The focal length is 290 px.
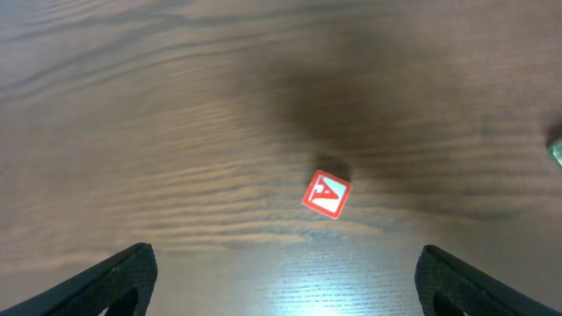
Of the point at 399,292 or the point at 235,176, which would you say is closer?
the point at 399,292

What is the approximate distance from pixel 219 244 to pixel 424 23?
27.4 cm

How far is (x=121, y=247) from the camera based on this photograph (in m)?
0.282

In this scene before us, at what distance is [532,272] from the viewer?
0.212m

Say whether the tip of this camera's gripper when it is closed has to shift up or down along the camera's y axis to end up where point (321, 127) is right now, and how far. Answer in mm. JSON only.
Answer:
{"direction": "up", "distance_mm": 62}

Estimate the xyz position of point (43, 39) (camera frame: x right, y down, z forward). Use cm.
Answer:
(-29.2, -14.6, 34.3)

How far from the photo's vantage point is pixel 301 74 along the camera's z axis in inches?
10.64

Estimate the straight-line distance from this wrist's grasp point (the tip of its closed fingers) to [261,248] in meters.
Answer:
0.167

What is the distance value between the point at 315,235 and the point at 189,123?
0.164 metres

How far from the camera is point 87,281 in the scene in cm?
6.7

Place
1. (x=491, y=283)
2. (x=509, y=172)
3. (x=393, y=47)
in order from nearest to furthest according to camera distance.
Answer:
1. (x=491, y=283)
2. (x=509, y=172)
3. (x=393, y=47)

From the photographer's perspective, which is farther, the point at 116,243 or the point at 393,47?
the point at 116,243

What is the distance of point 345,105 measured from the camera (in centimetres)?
25.8

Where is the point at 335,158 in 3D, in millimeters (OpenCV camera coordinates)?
(46, 0, 252)

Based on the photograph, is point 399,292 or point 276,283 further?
point 276,283

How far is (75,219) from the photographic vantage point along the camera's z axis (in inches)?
11.72

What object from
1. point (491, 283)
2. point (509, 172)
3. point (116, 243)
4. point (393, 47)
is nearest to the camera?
point (491, 283)

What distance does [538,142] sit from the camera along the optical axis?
0.731 ft

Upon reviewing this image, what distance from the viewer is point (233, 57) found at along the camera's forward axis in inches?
11.32

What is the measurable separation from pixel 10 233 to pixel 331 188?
1.165 ft

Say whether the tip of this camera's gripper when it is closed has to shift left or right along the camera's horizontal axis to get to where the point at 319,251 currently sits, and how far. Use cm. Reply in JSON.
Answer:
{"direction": "right", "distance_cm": 3.2}

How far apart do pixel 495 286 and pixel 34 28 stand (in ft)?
1.619

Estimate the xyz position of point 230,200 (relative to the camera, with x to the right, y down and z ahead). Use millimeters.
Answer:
(-49, 39, 266)

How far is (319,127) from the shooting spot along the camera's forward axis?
0.259m

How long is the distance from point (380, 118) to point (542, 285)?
0.173 m

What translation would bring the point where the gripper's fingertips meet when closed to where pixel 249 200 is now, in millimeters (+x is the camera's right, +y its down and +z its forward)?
(-30, 5, 167)

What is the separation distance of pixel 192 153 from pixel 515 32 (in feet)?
1.002
